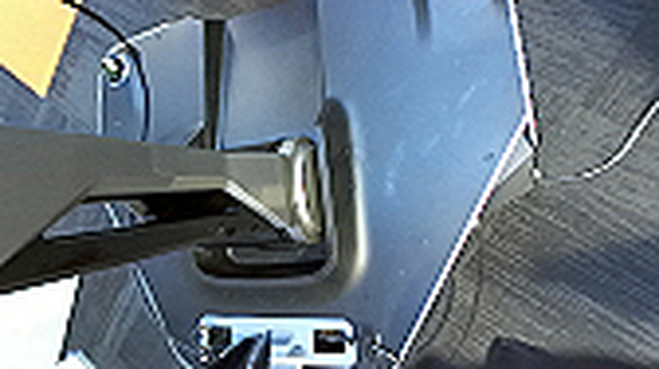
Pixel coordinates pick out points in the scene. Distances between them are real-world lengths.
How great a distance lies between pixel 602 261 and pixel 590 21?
42.6cm

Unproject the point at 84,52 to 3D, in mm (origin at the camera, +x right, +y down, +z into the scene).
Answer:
(-688, -393, 992)

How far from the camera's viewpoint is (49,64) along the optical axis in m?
1.02

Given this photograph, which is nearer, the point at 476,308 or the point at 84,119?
the point at 476,308

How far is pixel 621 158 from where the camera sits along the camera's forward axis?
59.0 cm

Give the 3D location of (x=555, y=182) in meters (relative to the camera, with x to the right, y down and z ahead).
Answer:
(0.428, -0.009, 0.621)

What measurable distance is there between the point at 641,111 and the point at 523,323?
1.387 feet

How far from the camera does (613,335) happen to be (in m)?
0.59

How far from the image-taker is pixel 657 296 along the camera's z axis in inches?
22.50

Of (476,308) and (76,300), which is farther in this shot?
(76,300)

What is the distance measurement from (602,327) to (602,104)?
39.2 centimetres

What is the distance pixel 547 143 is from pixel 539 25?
0.22 m

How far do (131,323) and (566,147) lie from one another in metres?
1.09

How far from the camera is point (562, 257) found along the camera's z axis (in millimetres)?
613

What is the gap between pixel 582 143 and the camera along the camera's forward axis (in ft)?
2.00

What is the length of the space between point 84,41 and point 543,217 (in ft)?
4.11

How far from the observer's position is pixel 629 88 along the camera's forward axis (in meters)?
0.59

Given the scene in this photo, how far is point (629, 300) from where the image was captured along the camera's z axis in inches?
22.91

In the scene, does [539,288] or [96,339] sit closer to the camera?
[539,288]

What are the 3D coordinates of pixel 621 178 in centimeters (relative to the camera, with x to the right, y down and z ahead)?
(52.4, -1.6, 59.0)

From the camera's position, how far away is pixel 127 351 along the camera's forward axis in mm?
912
